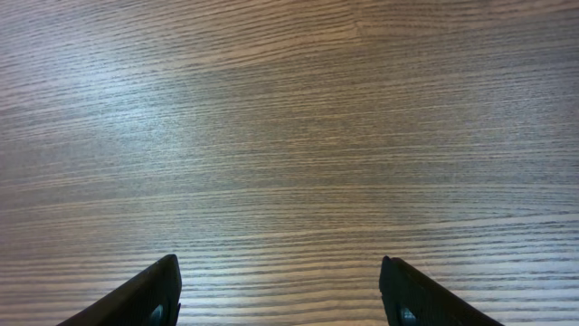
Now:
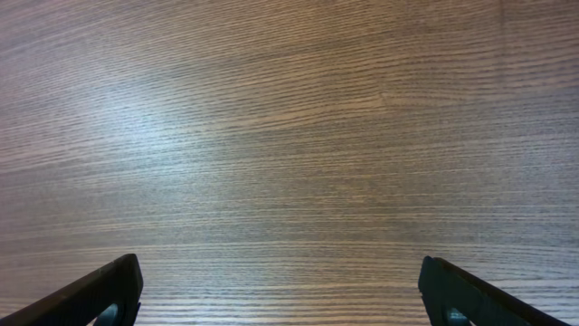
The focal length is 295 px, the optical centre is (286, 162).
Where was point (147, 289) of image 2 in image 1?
[111, 245]
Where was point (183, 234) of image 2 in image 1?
[145, 185]
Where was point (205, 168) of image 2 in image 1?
[165, 113]
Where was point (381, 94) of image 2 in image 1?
[356, 23]
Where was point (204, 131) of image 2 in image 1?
[160, 71]
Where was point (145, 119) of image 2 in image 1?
[92, 59]
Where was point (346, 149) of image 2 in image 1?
[318, 87]
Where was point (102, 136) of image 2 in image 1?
[45, 79]
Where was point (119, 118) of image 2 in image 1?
[63, 57]
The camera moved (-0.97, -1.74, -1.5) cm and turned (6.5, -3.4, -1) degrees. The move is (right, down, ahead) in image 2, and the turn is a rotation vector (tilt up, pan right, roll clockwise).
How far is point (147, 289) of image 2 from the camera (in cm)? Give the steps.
Match in image 1: (111, 245)
Lens distortion: small
Corrected for the turn = (111, 245) rotated by (-6.5, 3.4, 1) degrees = (126, 276)
Parallax in x = 126 - 147 = -21 px
Pixels from centre = 126 - 286 = -160 px
Depth = (focal length * move right - pixels from centre * move ahead) / parallax = (295 * (-0.97) - (-160) * (-1.5)) / (-21) = (-286.15 - 240) / (-21) = -526.15 / (-21) = 25.1 cm
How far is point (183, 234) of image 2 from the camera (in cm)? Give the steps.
Match in image 1: (145, 185)
Lens distortion: small
Corrected for the turn = (145, 185) rotated by (-6.5, 3.4, 1) degrees = (163, 216)
Parallax in x = 163 - 183 = -20 px
Pixels from centre = 163 - 286 = -123 px
Depth = (focal length * move right - pixels from centre * move ahead) / parallax = (295 * (-0.97) - (-123) * (-1.5)) / (-20) = (-286.15 - 184.5) / (-20) = -470.65 / (-20) = 23.5 cm
